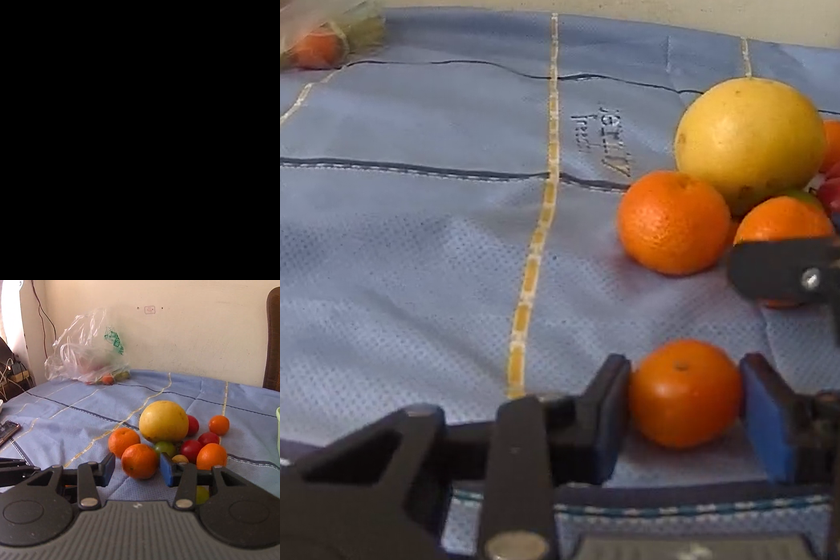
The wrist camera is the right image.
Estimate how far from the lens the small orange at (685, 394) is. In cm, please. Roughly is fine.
14 cm.
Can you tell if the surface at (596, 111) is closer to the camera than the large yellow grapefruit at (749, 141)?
No.
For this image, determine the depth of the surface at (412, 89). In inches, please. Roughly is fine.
It's about 14 in away.
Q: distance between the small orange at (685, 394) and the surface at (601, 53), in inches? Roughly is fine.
The distance is about 15 in.
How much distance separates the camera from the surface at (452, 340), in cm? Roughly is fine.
About 19 cm from the camera.
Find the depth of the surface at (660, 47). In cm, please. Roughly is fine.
Close to 45 cm.
